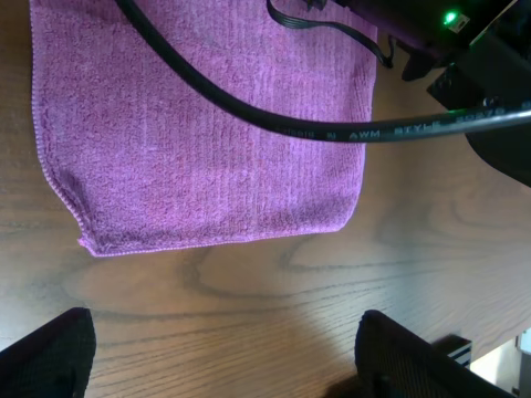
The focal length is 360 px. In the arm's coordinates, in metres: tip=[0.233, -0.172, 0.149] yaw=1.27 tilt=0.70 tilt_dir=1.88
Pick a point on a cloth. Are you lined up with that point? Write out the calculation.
Cloth: pixel (173, 178)
Spot straight below the gripper: (76, 235)
Offset right in the picture ≈ 0.067 m
Offset up in the picture ≈ 0.035 m
Picture right, in the arm's axes = (cos(yaw), sin(yaw)) = (cos(1.27), sin(1.27)) = (0.296, 0.955)
Picture up, in the arm's axes = (-sin(yaw), cos(yaw)) = (-0.955, 0.296)
Move = offset right × picture right + offset up × picture up = 0.067 × (0.296, 0.955) + 0.035 × (-0.955, 0.296) = (-0.014, 0.074) m
Target = tip + move = (0.233, -0.172) + (-0.014, 0.074) = (0.219, -0.098) m
Length of the move = √((-0.014)² + 0.074²) = 0.075 m
Lined up (within 0.02 m)? 0.075 ≥ 0.02, so no
